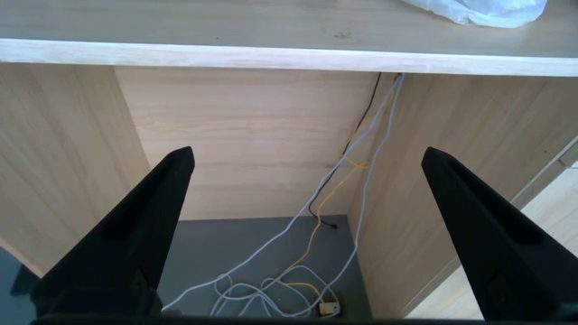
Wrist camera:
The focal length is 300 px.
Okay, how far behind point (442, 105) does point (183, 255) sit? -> About 0.473 m
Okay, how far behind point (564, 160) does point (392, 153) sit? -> About 0.438 m
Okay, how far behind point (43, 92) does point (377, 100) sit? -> About 0.333 m
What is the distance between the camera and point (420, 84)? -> About 0.701 m
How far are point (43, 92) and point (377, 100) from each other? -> About 0.741 m
